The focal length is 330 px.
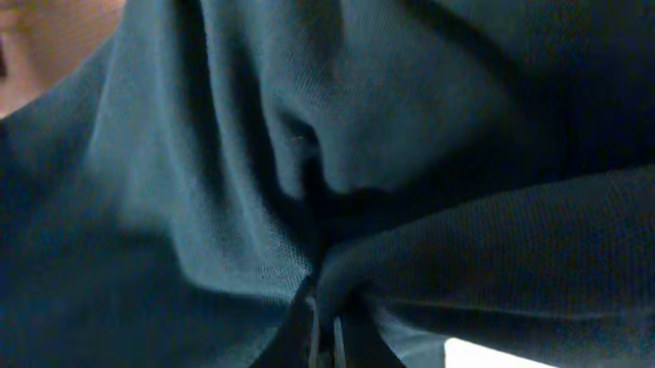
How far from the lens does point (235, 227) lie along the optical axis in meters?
0.127

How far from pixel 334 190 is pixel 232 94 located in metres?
0.049

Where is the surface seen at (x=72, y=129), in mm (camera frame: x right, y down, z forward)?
(-138, -29, 180)

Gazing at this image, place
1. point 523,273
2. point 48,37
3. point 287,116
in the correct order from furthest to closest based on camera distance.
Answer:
point 48,37, point 287,116, point 523,273

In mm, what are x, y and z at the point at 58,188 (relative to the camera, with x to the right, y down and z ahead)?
(-152, 4, 188)

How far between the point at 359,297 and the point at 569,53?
7.8 cm

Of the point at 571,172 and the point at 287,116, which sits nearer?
the point at 571,172

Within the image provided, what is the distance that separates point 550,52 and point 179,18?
0.122 meters

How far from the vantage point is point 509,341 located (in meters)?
0.084

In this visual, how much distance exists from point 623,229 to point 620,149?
0.076 feet

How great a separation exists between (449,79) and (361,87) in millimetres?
24

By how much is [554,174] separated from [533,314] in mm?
37

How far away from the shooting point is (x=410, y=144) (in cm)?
9.7

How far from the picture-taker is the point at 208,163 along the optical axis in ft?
0.421

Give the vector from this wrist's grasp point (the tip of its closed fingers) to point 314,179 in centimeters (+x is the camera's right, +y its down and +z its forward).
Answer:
(-0.3, -3.6, 1.8)

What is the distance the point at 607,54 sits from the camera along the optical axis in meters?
0.076

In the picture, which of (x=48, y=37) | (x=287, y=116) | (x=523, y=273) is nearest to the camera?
(x=523, y=273)

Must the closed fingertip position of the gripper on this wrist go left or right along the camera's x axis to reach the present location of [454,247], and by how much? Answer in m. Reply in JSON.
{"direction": "right", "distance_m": 0.032}

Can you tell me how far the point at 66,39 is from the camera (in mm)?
225

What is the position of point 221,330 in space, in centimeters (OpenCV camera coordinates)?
(-4.4, 6.4, 14.3)

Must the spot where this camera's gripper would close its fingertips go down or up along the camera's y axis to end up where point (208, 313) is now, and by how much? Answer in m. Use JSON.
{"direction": "down", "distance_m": 0.023}

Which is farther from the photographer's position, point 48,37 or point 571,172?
point 48,37

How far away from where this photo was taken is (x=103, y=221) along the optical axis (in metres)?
0.179

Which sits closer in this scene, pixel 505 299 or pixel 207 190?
pixel 505 299

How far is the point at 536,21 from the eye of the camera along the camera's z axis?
0.260 feet

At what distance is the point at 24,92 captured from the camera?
28.7cm

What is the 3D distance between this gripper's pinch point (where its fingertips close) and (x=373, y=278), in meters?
0.020
